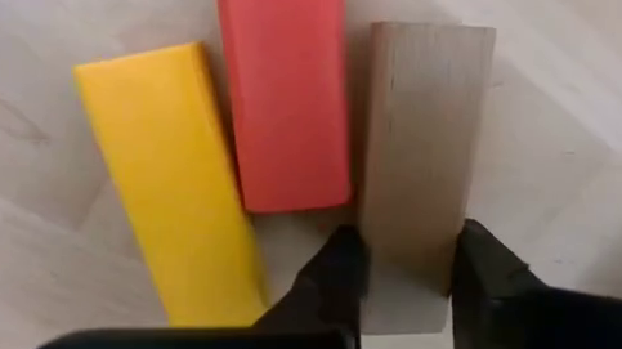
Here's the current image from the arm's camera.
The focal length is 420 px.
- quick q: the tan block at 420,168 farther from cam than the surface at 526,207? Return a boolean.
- False
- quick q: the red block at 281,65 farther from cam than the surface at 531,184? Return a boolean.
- False
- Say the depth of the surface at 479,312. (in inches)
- 2.8 inches.
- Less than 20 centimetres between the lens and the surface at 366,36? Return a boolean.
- True
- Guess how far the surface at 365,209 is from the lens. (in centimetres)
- 9.4 centimetres.
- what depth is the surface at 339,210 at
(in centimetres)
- 10.7 centimetres.
